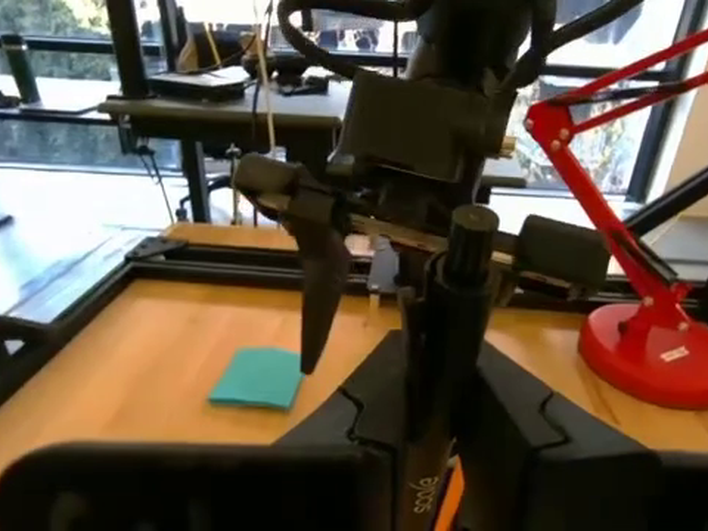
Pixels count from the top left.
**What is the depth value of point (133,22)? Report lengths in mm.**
889 millimeters from the camera.

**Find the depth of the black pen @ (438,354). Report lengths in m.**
Maybe 0.079 meters.

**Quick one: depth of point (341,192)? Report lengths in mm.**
Looks like 245 millimeters.

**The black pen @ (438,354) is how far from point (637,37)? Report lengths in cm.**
I'd say 335.1 centimeters.

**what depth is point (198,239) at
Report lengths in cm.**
About 71.5 centimeters.

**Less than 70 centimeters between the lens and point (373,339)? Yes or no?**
Yes

